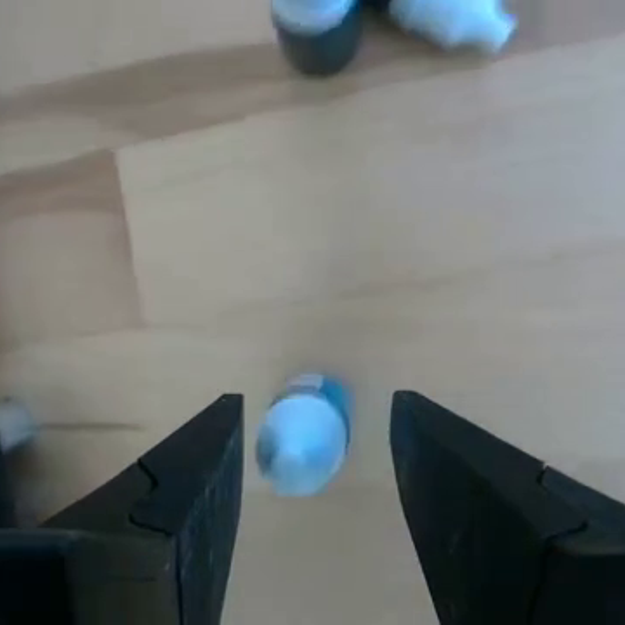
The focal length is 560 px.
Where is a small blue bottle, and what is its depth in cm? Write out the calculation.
Location: (301, 433)
Opposite edges: (258, 432), (350, 437)
Span in the image = √((350 − 258)² + (437 − 432)²) = 92 px
Real span ≈ 1.9 cm
Distance = focal length × real span / span in the image = 560 × 1.9 / 92 = 11.6 cm
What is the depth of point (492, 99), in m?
0.128
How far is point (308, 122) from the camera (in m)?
0.136
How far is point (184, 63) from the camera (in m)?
0.140
